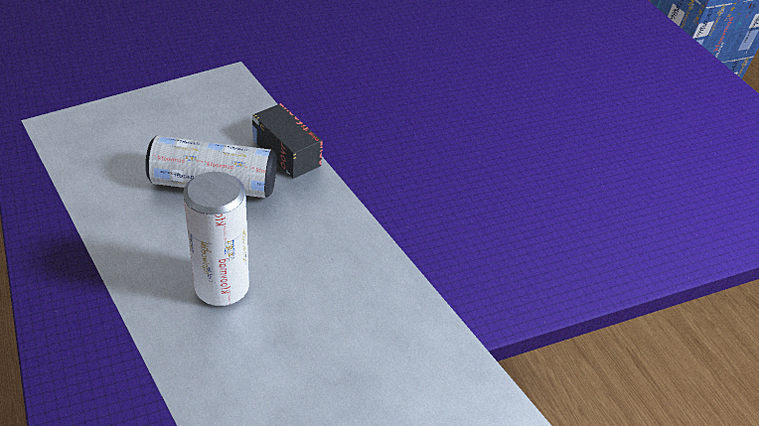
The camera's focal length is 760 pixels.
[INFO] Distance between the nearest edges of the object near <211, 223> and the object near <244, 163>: 3.6 inches
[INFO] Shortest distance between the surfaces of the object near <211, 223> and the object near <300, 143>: 5.8 inches
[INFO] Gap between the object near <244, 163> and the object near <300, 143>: 0.6 inches
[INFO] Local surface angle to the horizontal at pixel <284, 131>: 0 deg
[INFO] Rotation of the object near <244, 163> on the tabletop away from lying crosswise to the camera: 4 deg
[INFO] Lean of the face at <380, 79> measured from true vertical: 90 deg
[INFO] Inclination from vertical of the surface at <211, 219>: 0 deg
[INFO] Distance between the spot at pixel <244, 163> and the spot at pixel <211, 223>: 6.8 inches
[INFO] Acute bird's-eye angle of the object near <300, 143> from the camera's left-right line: 50 deg
